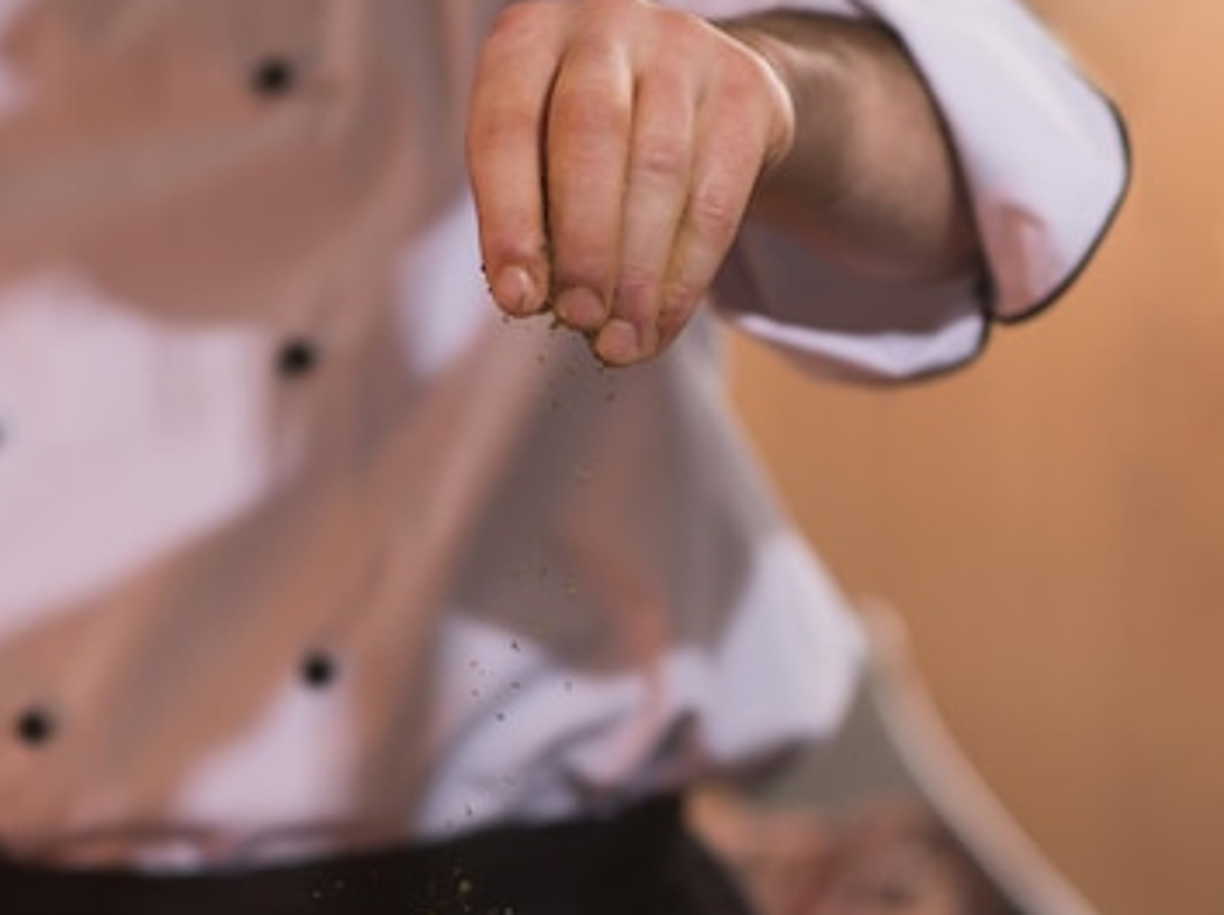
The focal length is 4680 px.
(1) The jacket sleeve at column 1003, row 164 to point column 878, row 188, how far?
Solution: 0.05 metres.
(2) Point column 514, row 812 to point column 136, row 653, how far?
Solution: 0.16 metres.
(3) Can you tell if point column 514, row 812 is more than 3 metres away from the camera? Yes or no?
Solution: No.
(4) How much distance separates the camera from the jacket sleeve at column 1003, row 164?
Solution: 1.50 metres.
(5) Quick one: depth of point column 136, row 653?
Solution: 1.78 metres.
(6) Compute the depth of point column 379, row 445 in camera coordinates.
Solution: 1.74 metres.
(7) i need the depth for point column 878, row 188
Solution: 1.48 metres.
